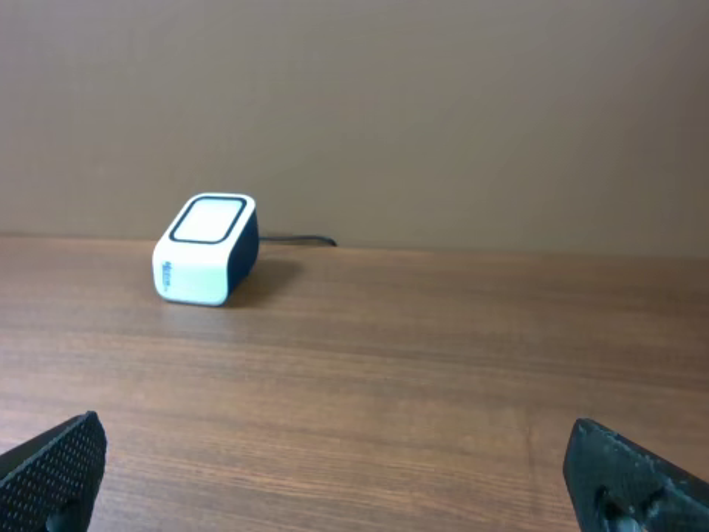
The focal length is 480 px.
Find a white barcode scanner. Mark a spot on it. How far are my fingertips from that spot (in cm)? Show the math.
Where the fingertips would meet: pixel (334, 440), depth ≈ 9.5 cm
White barcode scanner: pixel (207, 249), depth ≈ 49.9 cm
Ahead = object depth − fingertip depth = 49.9 − 9.5 = 40.4 cm
Right of the fingertips ≈ -13.3 cm
Down from the fingertips ≈ -5.1 cm
Straight-line distance = √(ahead² + right² + down²) = √(40.4² + (-13.3)² + (-5.1)²) = 42.8 cm
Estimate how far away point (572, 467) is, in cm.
9.2
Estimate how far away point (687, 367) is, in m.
0.390
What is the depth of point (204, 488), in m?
0.304
